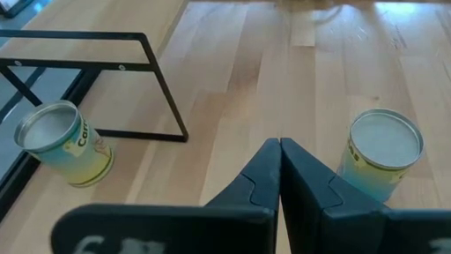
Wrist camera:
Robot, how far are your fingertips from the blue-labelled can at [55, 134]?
31.3 centimeters.
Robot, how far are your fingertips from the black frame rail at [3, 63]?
37.2 centimeters.
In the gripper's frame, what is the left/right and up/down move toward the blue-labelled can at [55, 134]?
Left: 23.2 centimeters and down: 8.9 centimeters.
